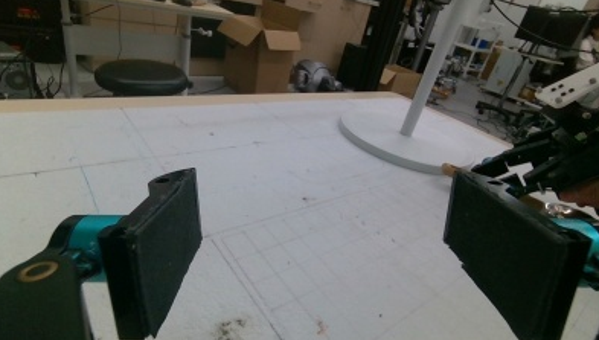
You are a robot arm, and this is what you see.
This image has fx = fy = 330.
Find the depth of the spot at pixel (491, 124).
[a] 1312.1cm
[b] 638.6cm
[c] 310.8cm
c
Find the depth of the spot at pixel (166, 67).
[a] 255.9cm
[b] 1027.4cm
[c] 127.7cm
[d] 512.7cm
c
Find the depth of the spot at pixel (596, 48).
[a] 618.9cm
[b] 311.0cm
b
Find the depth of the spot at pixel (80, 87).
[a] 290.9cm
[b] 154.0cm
b
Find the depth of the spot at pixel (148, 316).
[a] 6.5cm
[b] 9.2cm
a
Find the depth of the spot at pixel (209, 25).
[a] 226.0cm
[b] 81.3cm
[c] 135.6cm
a
